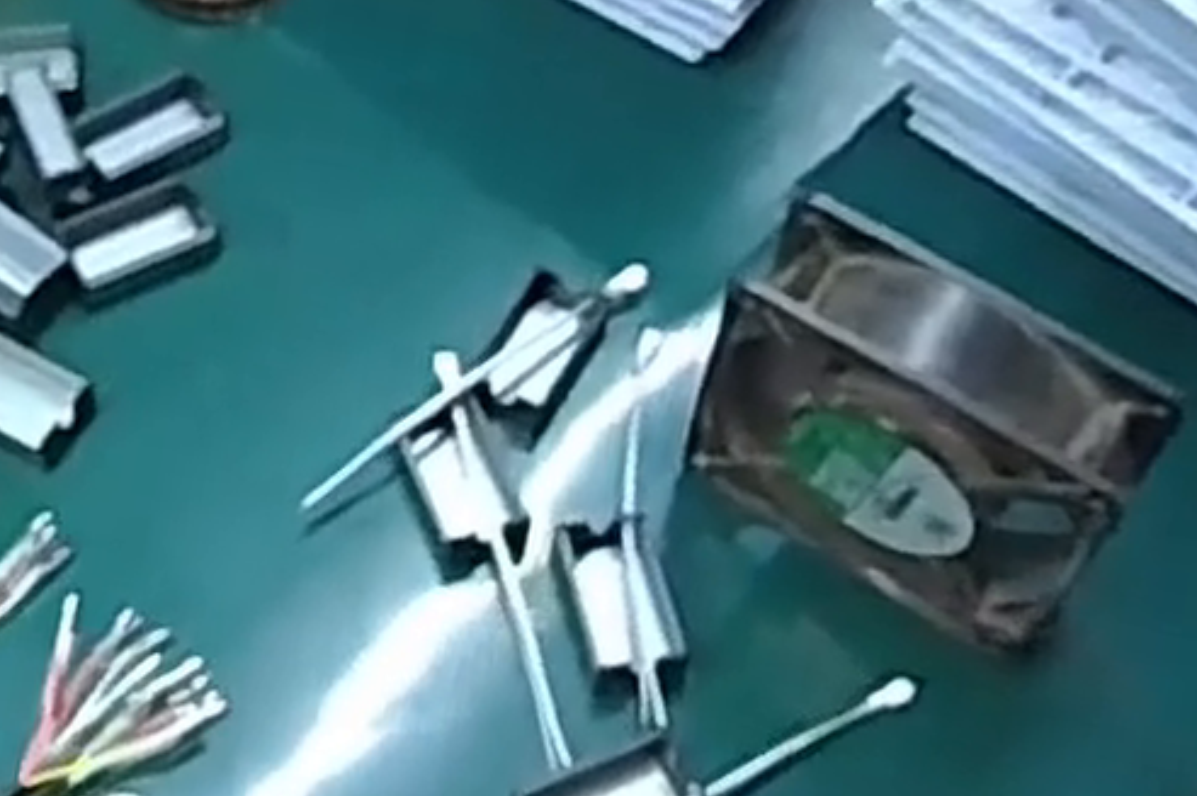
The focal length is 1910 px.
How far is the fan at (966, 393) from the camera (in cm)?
56.7
